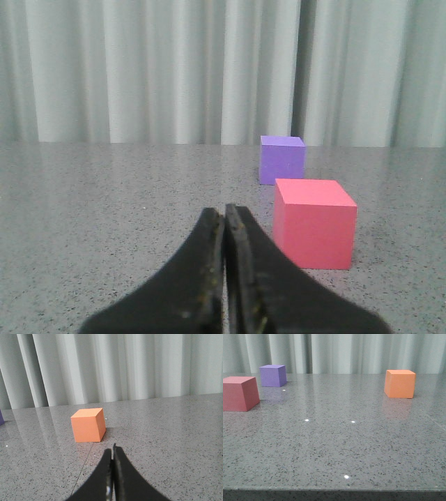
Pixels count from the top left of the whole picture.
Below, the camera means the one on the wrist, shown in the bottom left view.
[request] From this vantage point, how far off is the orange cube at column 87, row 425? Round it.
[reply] Depth: 38 cm.
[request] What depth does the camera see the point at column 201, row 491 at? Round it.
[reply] The point at column 201, row 491 sits about 22 cm away.
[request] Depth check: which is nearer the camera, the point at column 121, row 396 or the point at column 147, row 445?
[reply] It's the point at column 147, row 445.
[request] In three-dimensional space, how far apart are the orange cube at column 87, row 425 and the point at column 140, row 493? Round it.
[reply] It comes to 32 cm.
